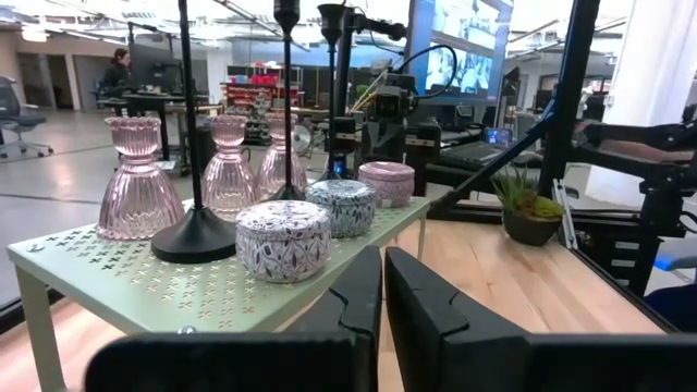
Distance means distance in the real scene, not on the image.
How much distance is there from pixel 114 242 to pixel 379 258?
0.263 m

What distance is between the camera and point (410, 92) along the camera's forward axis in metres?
0.605

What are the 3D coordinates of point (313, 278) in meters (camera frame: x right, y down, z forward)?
(-0.026, 0.054, 0.239)

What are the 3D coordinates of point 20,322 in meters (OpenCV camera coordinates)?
(-0.349, 0.131, 0.368)

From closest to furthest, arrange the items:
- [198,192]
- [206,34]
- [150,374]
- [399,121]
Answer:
1. [150,374]
2. [198,192]
3. [399,121]
4. [206,34]

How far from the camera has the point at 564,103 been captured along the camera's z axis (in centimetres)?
68.2

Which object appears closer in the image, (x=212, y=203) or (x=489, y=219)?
(x=212, y=203)

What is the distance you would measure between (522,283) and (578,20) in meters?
0.499

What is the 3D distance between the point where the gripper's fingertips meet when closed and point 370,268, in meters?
0.022

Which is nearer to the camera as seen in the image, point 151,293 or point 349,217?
point 151,293

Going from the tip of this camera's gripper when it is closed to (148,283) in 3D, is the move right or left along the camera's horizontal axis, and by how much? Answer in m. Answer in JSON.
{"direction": "left", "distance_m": 0.140}

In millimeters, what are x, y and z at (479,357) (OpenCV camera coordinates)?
(17, 21, 47)

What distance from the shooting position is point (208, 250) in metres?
0.258

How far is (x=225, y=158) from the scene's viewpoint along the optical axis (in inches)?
13.67

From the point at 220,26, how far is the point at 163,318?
3.561 metres

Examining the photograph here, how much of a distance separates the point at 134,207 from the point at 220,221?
2.68 inches

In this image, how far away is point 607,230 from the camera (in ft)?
2.525

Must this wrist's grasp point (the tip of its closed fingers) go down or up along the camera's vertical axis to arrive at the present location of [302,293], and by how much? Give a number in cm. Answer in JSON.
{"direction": "down", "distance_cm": 4.0}

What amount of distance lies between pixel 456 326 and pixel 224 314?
0.172 metres

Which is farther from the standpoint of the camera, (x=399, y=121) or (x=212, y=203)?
(x=399, y=121)

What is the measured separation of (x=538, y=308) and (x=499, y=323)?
467mm

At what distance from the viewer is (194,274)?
0.785ft

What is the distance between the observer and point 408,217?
1.236ft

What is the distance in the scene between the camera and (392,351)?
368mm

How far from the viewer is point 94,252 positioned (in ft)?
0.837

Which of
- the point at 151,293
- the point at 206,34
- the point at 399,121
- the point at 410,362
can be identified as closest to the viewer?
the point at 410,362

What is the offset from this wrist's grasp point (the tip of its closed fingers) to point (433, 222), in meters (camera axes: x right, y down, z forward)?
(0.162, 0.031, 0.629)
